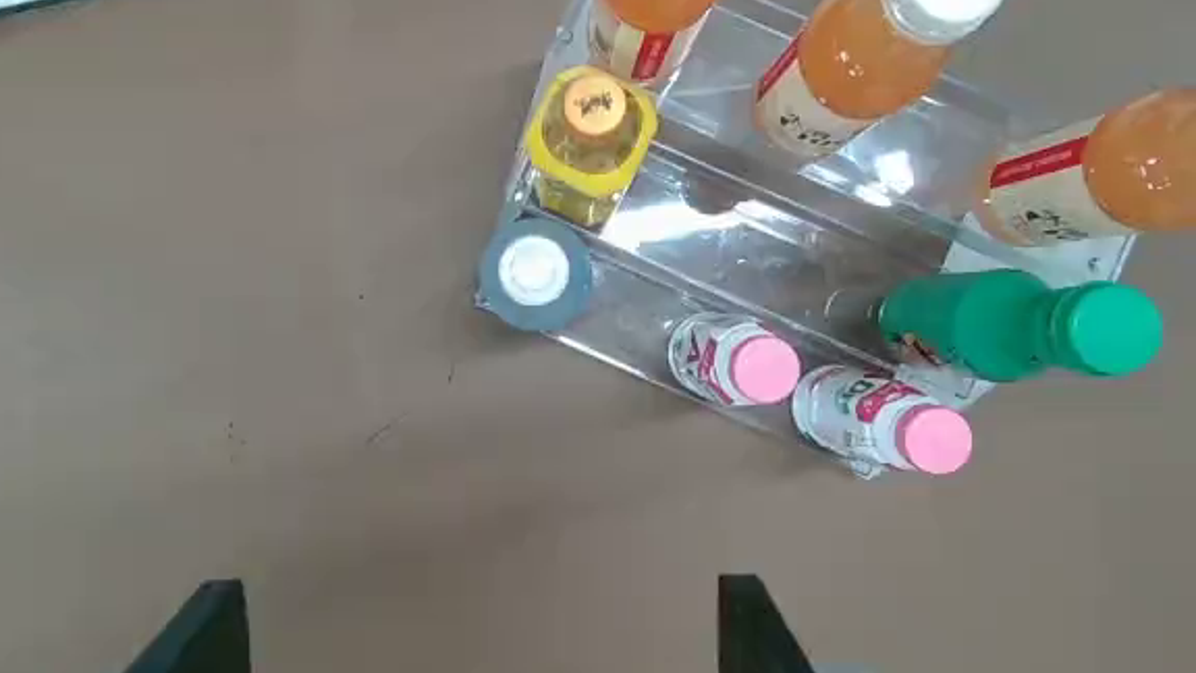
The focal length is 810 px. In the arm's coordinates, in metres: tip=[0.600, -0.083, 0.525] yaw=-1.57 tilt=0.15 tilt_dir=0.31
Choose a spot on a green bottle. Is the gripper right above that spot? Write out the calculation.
Green bottle: at (995, 322)
Where the gripper would land: (555, 384)
Offset right in the image: about 0.246 m
Offset up in the image: about 0.049 m
Image right, in the arm's axes = (cos(yaw), sin(yaw)) = (cos(-1.57), sin(-1.57)) = (0.001, -1.000)
Image up, in the arm's axes = (-sin(yaw), cos(yaw)) = (1.000, 0.001)
Move = offset right * image right + offset up * image up = 0.246 * (0.001, -1.000) + 0.049 * (1.000, 0.001) = (0.049, -0.246) m
Goal = tip + move = (0.600, -0.083) + (0.049, -0.246) = (0.649, -0.329) m
Length of the move = sqrt(0.049^2 + (-0.246)^2) = 0.251 m
Lined up (within 0.02 m)? 0.251 >= 0.02, so no
